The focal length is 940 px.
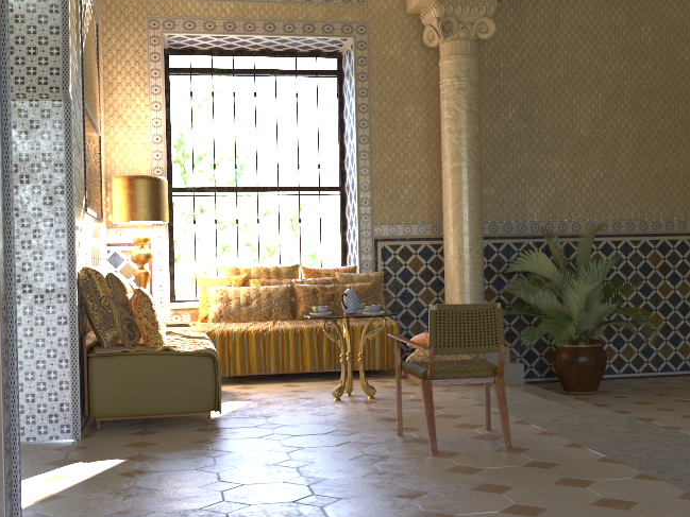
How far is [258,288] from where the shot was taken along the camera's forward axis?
13.3 m

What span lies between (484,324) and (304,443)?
188 cm

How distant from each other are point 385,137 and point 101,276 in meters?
6.17

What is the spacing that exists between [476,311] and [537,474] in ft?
5.08

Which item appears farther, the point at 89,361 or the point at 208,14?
the point at 208,14

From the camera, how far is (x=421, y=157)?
1438cm

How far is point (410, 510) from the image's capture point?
586 cm

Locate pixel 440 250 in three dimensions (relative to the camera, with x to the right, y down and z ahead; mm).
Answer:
(1466, -129, 14409)

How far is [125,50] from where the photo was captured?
1360cm

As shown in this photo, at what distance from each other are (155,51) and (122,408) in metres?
6.45

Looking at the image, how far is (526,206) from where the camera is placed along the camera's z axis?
14676 millimetres

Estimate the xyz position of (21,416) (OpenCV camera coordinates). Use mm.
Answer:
(-2917, 1431, 8494)

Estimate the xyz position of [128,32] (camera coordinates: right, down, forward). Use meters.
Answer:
(-3.12, -3.25, 13.61)

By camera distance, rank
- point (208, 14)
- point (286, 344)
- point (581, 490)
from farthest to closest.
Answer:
point (208, 14)
point (286, 344)
point (581, 490)

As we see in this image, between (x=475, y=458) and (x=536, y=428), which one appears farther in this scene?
(x=536, y=428)

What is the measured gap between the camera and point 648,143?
15.1m

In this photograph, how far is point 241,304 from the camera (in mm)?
13055

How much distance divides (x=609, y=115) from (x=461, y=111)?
2894 millimetres

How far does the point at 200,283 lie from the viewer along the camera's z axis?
525 inches

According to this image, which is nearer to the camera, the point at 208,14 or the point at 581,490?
the point at 581,490

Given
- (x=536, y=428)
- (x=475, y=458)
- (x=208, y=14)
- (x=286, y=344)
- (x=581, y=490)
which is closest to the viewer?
(x=581, y=490)

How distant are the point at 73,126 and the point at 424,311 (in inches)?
271

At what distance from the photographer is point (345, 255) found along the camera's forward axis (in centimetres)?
1511
